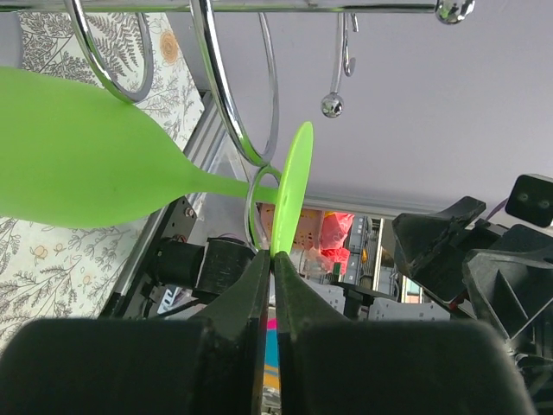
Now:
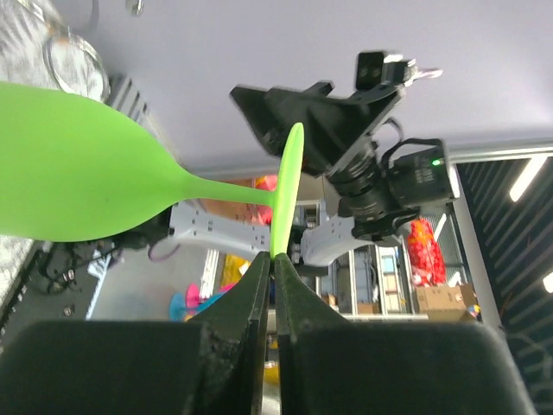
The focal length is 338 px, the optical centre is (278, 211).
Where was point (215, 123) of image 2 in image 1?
hidden
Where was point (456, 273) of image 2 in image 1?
hidden
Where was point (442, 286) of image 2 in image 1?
hidden
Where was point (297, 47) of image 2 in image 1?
[425, 101]
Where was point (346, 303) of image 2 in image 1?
hidden
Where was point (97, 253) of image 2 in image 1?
[166, 291]
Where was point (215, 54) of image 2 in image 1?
[329, 89]
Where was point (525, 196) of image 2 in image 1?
out of view
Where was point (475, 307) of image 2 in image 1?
hidden
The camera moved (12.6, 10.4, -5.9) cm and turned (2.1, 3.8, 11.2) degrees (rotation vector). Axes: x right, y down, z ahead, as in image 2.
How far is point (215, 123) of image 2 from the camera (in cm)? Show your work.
In image 1: hidden, so can't triangulate
Depth ≈ 76.5 cm
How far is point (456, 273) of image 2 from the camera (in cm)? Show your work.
In image 1: hidden, so can't triangulate
Depth ≈ 396.5 cm
